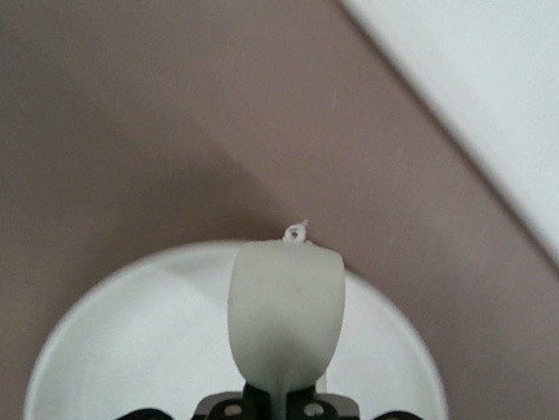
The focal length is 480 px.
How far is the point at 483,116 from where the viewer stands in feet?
0.686

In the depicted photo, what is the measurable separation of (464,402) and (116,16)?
24.9cm

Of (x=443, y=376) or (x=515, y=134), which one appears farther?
(x=443, y=376)

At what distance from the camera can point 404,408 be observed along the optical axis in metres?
0.231

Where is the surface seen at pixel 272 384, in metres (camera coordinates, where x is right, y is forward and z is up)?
(-0.002, 0.122, -0.045)

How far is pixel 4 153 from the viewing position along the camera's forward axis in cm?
22.5

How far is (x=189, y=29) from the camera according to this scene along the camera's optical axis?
212 millimetres

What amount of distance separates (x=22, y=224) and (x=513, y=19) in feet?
0.789

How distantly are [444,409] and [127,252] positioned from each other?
0.174 m

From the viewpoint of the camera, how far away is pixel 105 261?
0.233m

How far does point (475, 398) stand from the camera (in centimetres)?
23.9

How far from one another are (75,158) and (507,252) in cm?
20.8

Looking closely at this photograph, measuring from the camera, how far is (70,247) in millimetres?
232

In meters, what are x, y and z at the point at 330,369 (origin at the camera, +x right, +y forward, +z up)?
(0.025, 0.233, -0.079)

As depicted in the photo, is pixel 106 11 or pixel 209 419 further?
pixel 106 11

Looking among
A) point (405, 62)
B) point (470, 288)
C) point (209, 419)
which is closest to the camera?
point (209, 419)

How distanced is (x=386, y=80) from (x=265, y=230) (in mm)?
88

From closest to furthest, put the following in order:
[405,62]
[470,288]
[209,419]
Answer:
1. [209,419]
2. [405,62]
3. [470,288]

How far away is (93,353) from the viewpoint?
9.22 inches

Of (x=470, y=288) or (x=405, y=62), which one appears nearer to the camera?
(x=405, y=62)

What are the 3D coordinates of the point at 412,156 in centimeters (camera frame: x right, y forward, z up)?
(6.2, 21.9, 2.5)

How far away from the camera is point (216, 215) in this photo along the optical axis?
22.7 cm

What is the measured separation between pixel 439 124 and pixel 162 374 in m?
0.180
